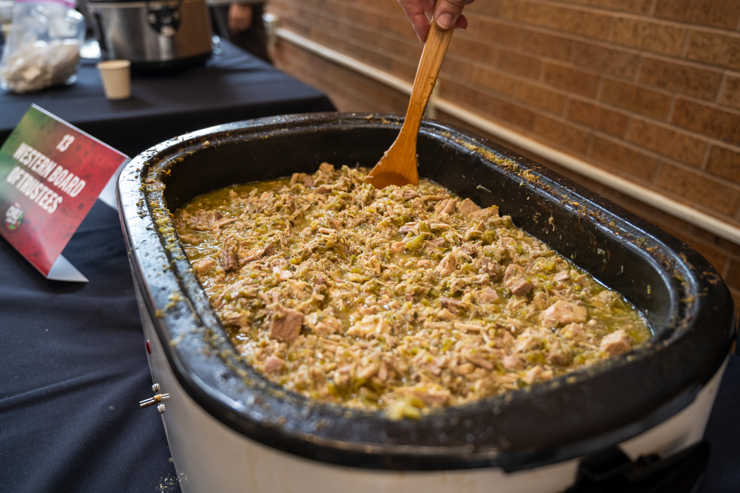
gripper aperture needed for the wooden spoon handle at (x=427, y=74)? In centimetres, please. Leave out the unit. 2.0
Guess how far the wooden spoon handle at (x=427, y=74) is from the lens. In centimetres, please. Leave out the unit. 71.0
